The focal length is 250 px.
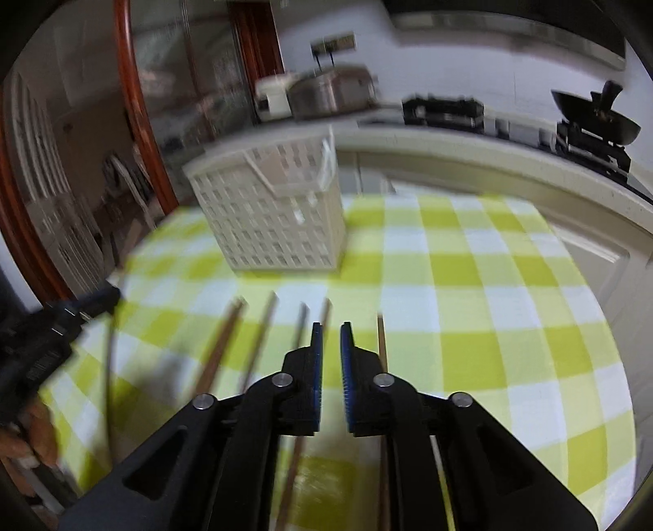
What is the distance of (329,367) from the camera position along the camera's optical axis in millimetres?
200

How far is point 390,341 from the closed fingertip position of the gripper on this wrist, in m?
0.10

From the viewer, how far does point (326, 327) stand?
0.23 m

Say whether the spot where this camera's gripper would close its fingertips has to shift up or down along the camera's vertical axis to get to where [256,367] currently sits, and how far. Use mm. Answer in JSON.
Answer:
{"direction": "down", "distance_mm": 51}

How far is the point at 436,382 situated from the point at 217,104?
1473mm

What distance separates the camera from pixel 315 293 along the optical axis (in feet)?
0.88

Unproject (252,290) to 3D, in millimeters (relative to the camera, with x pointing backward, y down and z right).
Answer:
(-289, 24, -90)

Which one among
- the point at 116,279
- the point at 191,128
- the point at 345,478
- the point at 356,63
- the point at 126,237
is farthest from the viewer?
the point at 126,237

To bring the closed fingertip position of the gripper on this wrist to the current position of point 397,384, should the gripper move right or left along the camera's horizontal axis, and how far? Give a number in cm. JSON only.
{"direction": "right", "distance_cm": 2.2}

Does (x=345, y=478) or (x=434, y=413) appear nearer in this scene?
(x=434, y=413)

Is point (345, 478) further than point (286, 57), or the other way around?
point (286, 57)

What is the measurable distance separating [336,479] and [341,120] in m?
0.84

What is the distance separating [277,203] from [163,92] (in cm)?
119.8

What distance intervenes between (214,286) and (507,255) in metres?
0.38

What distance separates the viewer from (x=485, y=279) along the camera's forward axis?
0.791 ft

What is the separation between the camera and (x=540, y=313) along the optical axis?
0.19m

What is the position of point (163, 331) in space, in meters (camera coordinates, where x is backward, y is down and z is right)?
(-0.257, 0.075, -0.205)

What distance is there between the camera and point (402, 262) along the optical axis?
285 millimetres

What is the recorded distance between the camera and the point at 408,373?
0.599 ft

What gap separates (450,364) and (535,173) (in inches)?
14.60

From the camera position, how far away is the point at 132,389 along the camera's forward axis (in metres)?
0.19

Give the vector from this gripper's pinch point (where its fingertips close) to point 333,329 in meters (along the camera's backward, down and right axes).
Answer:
(-0.101, 0.018, 0.003)

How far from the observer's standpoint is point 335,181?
0.825 feet

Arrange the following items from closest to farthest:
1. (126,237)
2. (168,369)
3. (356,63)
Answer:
(168,369) → (356,63) → (126,237)

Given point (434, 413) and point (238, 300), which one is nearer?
point (434, 413)

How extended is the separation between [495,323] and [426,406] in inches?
7.06

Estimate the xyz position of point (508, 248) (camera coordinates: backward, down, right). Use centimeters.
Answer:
(-27.0, -2.9, 23.7)
